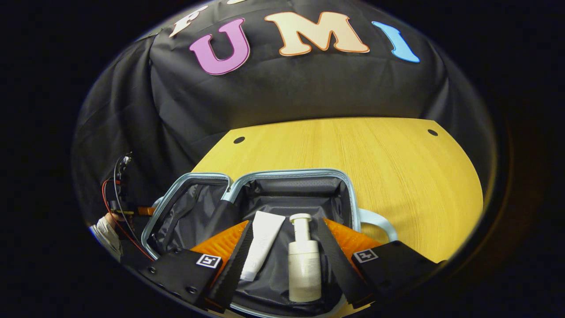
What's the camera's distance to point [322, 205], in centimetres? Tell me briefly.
25.4 centimetres.
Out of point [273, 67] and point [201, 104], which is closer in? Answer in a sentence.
Point [273, 67] is closer to the camera.
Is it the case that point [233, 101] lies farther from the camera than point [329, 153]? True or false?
true
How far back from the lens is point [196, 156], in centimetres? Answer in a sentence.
Its depth is about 68.9 centimetres.
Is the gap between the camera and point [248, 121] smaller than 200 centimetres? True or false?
true
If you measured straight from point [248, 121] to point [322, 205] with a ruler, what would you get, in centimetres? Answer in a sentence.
My estimate is 55.7 centimetres.
